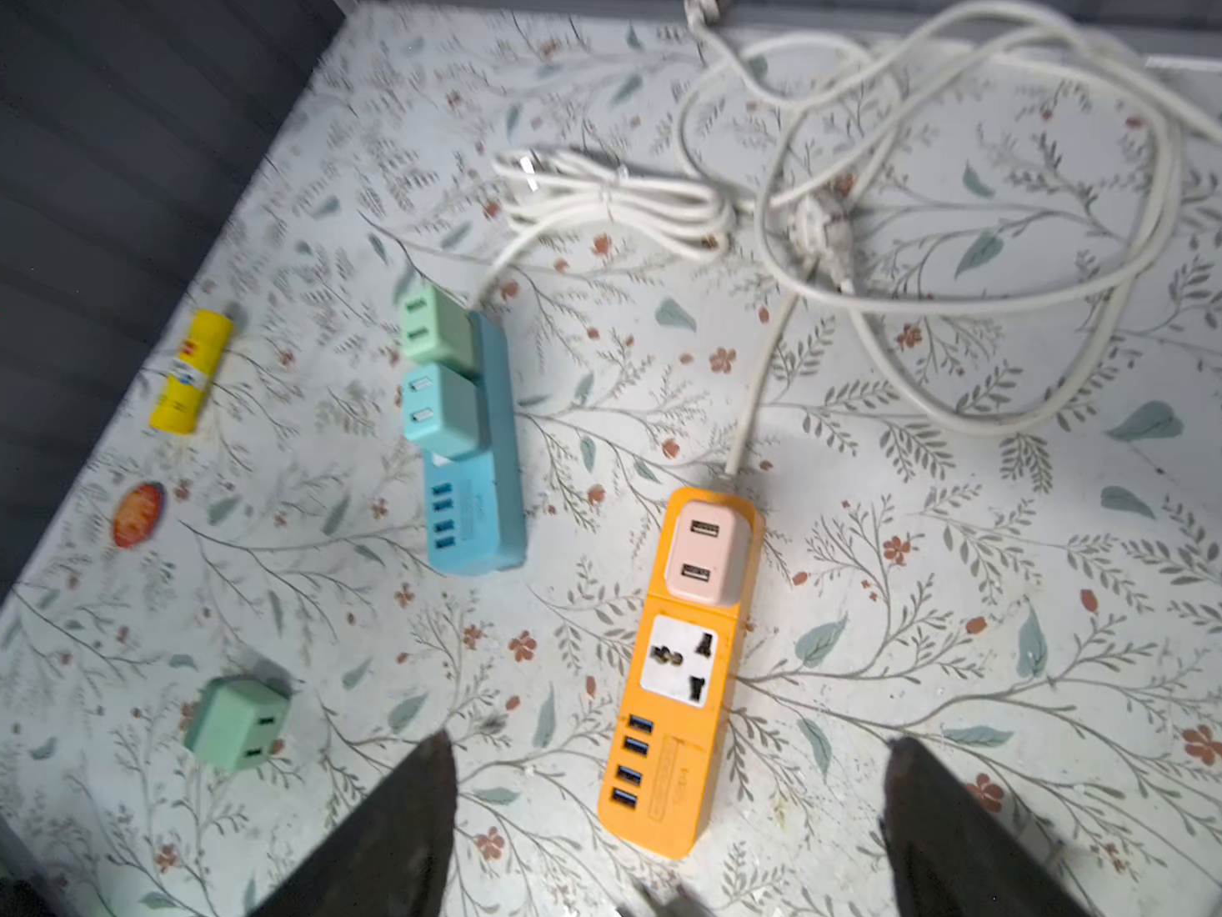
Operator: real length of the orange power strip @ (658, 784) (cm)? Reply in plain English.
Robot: From one end to the other, the orange power strip @ (658, 784) is roughly 15.8 cm.
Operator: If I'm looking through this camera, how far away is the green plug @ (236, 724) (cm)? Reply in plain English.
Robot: The green plug @ (236, 724) has a depth from the camera of 34.1 cm.
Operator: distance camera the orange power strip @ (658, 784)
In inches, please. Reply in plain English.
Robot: Measured from the camera, the orange power strip @ (658, 784) is 10.4 in away.
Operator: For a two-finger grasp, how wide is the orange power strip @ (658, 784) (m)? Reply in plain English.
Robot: The orange power strip @ (658, 784) measures 0.049 m across.
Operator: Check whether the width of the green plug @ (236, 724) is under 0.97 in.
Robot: no
